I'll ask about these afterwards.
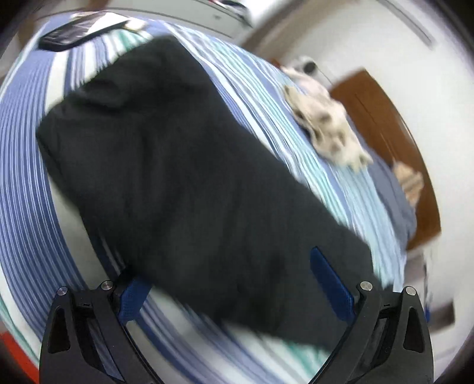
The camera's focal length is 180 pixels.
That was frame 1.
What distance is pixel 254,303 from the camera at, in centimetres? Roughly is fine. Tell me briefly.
The distance between the lens and pixel 254,303 is 12 cm.
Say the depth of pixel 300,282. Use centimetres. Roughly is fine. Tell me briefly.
In camera coordinates, pixel 300,282 has a depth of 14 cm.
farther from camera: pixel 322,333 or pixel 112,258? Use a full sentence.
From the camera's viewpoint, the farther of pixel 322,333 and pixel 112,258 is pixel 322,333.
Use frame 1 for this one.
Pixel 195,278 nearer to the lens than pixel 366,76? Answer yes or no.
Yes.
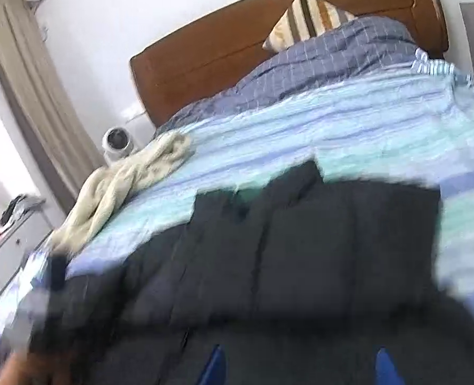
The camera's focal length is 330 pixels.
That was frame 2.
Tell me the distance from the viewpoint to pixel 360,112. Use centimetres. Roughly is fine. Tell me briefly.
The depth of pixel 360,112 is 78 cm.
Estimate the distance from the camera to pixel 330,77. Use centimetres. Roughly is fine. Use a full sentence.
In this image, the depth of pixel 330,77 is roughly 123 cm.
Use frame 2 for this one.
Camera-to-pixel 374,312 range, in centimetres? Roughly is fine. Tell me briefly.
In camera coordinates, pixel 374,312 has a depth of 21 cm.
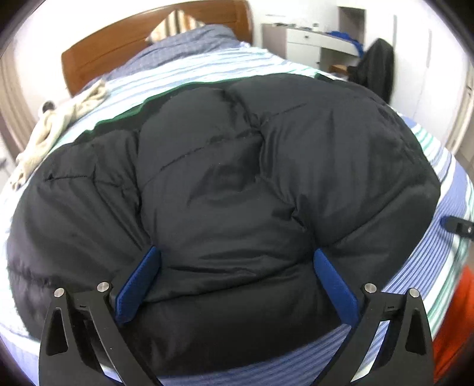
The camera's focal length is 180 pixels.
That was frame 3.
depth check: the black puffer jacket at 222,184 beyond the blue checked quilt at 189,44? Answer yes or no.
No.
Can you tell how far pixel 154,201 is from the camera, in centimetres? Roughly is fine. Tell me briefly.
The z-distance from the camera to pixel 154,201 is 11 cm.
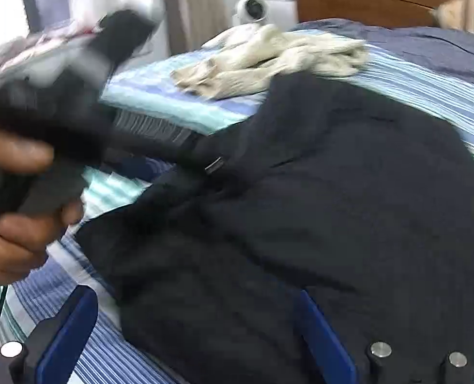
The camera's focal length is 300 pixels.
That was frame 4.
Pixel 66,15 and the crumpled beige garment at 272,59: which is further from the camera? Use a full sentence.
Of pixel 66,15 and the crumpled beige garment at 272,59, the more distant from the viewpoint is pixel 66,15.
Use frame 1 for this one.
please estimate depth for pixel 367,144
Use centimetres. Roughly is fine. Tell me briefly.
The depth of pixel 367,144 is 122 cm.
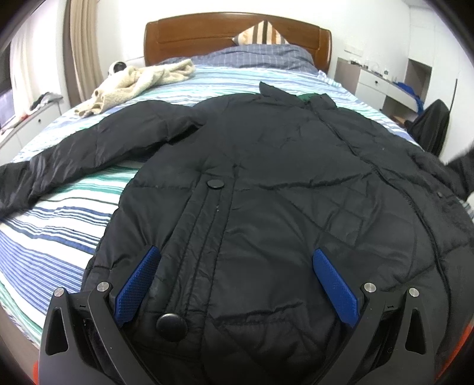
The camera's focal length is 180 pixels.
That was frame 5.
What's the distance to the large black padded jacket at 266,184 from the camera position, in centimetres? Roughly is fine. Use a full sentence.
The camera is separated from the large black padded jacket at 266,184 by 16 cm.
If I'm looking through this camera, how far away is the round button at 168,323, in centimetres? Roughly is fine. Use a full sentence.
The camera sees the round button at 168,323 at a depth of 7 cm.
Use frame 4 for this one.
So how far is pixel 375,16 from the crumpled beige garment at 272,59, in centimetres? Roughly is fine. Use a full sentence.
A string stretched from pixel 375,16 to the crumpled beige garment at 272,59 would measure 110 cm.
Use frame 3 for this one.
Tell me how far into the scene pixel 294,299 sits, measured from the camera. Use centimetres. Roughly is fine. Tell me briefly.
The depth at pixel 294,299 is 8 cm.
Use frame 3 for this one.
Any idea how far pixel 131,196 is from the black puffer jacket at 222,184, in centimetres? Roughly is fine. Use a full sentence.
From pixel 131,196 to the black puffer jacket at 222,184 it is 7 cm.
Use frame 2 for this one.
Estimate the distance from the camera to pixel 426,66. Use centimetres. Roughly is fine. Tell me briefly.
From the lens, pixel 426,66 is about 96 cm away.
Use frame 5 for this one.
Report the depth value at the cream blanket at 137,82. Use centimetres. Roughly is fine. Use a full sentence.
As far as I can tell, the cream blanket at 137,82 is 50 cm from the camera.
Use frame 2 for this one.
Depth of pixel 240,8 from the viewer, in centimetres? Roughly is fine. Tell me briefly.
The camera sees pixel 240,8 at a depth of 157 cm.
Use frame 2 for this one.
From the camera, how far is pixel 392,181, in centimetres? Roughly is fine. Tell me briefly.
The distance from the camera to pixel 392,181 is 35 cm.
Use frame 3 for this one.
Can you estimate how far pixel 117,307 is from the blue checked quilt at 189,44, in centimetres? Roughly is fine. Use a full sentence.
Taking depth into account, the blue checked quilt at 189,44 and pixel 117,307 are 143 cm apart.
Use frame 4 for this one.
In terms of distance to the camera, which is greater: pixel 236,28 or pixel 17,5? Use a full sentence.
Of the two, pixel 236,28 and pixel 17,5, the farther is pixel 17,5.
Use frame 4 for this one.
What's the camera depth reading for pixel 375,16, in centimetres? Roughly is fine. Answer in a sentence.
The distance from the camera to pixel 375,16 comes out to 131 cm.
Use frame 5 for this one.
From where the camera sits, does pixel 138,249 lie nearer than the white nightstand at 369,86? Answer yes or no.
Yes.
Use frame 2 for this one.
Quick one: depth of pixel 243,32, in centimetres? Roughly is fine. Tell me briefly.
Looking through the camera, pixel 243,32 is about 161 cm away.
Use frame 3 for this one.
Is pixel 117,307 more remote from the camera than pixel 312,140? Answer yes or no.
No.
